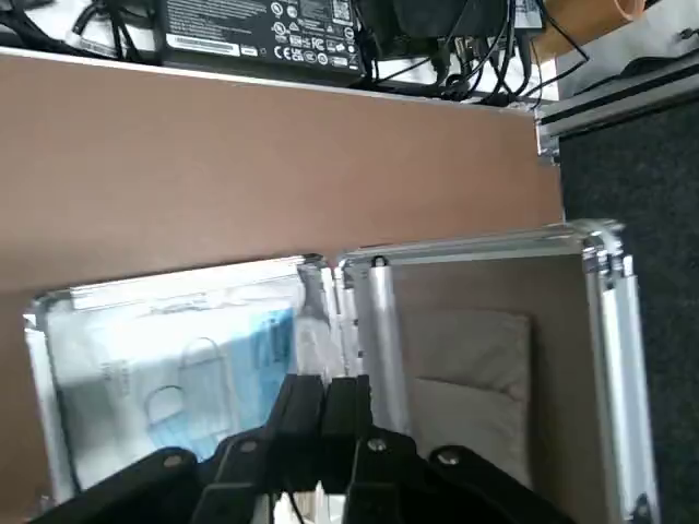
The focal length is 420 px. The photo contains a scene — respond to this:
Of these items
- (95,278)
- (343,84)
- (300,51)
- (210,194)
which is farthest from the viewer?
(343,84)

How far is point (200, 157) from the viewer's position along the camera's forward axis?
1.141 ft

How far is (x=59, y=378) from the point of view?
0.698 ft

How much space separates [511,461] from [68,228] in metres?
0.320

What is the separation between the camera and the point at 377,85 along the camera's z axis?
0.464 meters

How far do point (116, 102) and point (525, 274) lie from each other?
312 millimetres

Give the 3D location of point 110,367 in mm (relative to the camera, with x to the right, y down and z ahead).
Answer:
(-130, 54, 226)

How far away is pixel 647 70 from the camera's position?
50.2 cm

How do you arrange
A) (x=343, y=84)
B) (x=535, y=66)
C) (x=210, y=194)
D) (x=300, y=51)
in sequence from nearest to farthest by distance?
(x=210, y=194) → (x=300, y=51) → (x=343, y=84) → (x=535, y=66)

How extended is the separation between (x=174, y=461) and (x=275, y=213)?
0.302 m

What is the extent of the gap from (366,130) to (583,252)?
32.7 centimetres

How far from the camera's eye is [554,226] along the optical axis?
15.6 centimetres

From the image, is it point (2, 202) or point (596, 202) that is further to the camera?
point (596, 202)

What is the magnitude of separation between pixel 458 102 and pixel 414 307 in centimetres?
35.8

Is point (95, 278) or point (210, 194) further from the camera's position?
point (210, 194)

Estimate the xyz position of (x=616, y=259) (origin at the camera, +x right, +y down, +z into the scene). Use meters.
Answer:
(0.094, -0.003, 0.149)

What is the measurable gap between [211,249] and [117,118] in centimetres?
12.0

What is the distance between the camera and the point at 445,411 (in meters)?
0.252

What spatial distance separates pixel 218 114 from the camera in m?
0.358

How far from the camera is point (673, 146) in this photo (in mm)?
563

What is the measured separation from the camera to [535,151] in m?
0.599

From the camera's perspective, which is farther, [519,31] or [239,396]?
[519,31]

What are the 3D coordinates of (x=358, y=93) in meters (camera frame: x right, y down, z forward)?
(0.006, -0.181, 0.440)
